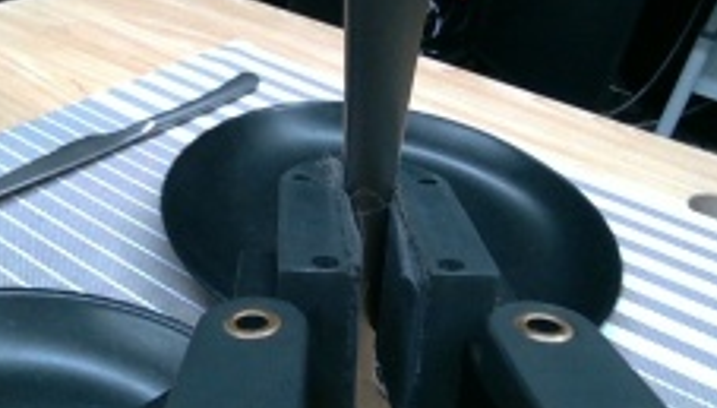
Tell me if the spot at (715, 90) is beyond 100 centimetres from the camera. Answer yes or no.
Yes.
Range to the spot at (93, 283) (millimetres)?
About 287 millimetres.
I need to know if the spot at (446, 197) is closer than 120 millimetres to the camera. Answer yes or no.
Yes.
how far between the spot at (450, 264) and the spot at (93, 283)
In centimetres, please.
About 24.3 centimetres.
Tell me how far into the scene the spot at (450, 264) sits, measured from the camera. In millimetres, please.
About 80 millimetres.
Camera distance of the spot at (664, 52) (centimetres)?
About 186.1 centimetres.
